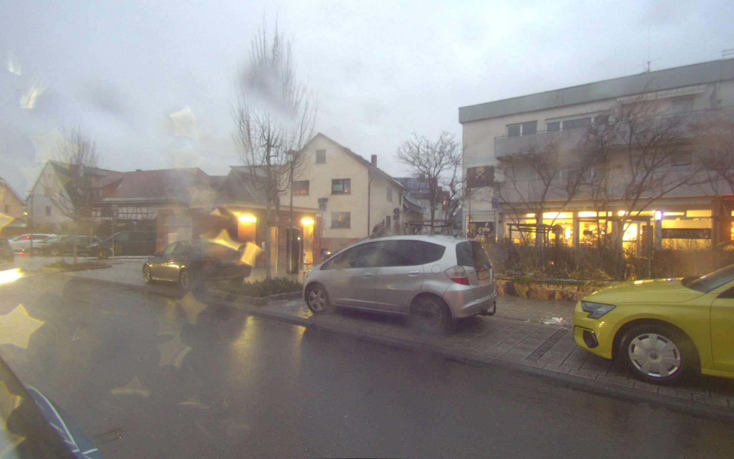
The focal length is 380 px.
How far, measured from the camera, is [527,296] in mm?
8802

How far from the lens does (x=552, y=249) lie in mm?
11248

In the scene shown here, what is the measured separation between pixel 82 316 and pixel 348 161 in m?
25.1

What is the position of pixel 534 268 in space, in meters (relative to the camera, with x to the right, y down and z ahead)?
(4.12, 0.94, 9.06)

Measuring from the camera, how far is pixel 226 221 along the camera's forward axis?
1698cm

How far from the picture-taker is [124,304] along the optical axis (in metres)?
8.83

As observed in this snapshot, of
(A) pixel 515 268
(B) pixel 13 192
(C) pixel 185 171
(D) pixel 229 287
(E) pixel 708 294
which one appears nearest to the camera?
(E) pixel 708 294

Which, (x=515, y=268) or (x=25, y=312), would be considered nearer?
(x=25, y=312)

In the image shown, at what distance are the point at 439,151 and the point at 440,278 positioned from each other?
21.0ft

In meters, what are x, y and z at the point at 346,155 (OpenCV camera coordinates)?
(-1.23, -5.77, 31.17)

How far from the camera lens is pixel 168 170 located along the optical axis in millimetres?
53325

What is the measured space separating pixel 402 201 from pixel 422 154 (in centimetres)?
3115

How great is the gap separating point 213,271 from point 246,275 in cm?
97

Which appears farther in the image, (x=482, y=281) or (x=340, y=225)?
(x=340, y=225)

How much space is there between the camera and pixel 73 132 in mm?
18137

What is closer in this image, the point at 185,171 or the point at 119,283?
the point at 119,283

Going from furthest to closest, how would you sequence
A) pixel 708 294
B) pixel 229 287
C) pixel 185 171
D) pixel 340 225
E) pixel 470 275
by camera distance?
pixel 185 171, pixel 340 225, pixel 229 287, pixel 470 275, pixel 708 294

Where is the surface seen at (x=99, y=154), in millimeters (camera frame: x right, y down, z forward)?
(-12879, -3501, 18745)

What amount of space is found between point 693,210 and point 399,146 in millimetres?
17999

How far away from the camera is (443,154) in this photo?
1211 centimetres

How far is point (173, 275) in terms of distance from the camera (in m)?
11.3

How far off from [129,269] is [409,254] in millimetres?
15991

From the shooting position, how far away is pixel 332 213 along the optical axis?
3151 centimetres
